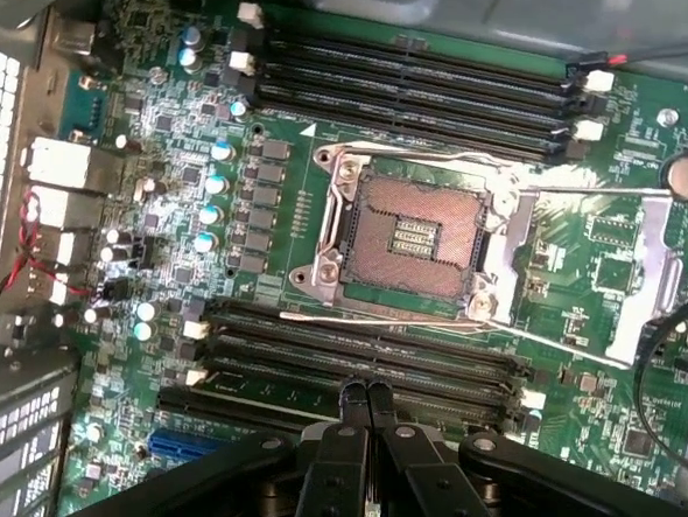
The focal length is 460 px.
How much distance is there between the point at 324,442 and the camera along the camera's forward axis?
103 mm

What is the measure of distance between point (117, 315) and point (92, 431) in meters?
0.06

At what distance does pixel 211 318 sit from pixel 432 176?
0.387 ft

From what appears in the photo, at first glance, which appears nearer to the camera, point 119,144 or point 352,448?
point 352,448

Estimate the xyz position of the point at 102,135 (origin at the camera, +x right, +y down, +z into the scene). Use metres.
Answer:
(-0.112, -0.057, 0.209)

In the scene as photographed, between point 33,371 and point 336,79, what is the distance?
7.18 inches

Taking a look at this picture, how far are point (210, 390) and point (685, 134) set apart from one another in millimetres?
240

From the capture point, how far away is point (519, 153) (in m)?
0.20

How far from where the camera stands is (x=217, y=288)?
21.2 centimetres

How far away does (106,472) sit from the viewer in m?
0.22

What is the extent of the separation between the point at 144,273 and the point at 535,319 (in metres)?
0.18

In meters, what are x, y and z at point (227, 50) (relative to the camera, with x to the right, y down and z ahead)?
(-0.052, -0.094, 0.206)

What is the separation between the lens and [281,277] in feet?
0.69

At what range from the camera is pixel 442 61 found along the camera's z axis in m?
0.20

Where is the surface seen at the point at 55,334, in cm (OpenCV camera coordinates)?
(-13.7, 3.6, 21.2)

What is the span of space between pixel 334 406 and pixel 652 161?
180 mm

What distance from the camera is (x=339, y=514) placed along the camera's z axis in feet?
0.24

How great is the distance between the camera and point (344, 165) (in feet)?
0.67

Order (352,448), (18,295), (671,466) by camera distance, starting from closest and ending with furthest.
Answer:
1. (352,448)
2. (18,295)
3. (671,466)

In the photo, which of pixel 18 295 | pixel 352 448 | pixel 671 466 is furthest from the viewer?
pixel 671 466

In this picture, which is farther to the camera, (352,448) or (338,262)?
(338,262)

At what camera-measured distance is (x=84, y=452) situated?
0.22m
